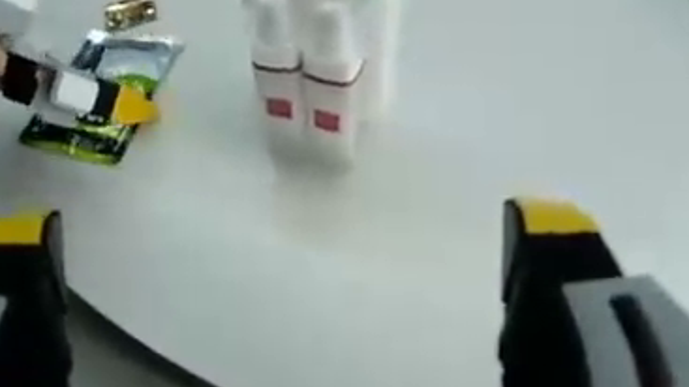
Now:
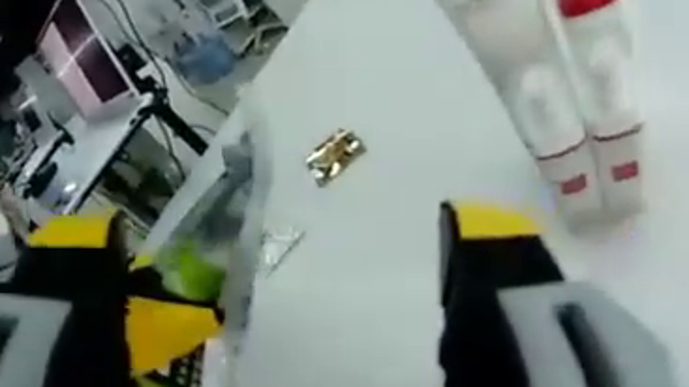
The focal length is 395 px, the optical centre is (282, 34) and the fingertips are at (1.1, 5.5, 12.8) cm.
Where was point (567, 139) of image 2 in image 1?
[281, 61]
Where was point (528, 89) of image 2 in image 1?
[262, 1]
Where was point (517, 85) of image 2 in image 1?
out of view
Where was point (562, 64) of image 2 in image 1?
[305, 1]
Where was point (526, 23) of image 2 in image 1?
out of view
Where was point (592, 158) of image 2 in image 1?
[299, 91]
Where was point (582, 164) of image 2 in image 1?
[291, 92]
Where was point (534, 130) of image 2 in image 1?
[256, 39]
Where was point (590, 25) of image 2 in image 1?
out of view
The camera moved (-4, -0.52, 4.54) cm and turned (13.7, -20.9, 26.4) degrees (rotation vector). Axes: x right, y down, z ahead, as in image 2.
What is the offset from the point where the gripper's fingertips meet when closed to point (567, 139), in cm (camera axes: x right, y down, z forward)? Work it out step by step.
In image 1: (281, 61)
Lens distortion: too large to triangulate
Depth ≈ 13.5 cm
Right of the camera ≈ 12.5 cm
Down from the camera ≈ 4.6 cm
From the fingertips = (right, down, depth) - fingertips = (12.5, 4.6, 13.5) - (1.1, 5.5, 12.8) = (11.4, -0.9, 0.7) cm
Between the fingers? no
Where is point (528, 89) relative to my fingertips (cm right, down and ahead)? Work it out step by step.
In image 1: (262, 1)
Lens distortion: too large to triangulate
Depth ≈ 14.0 cm
Right of the camera ≈ 10.3 cm
Down from the camera ≈ 2.3 cm
From the fingertips = (right, down, depth) - fingertips = (10.3, 2.3, 14.0) - (1.1, 5.5, 12.8) = (9.2, -3.2, 1.2) cm
Between the fingers? no
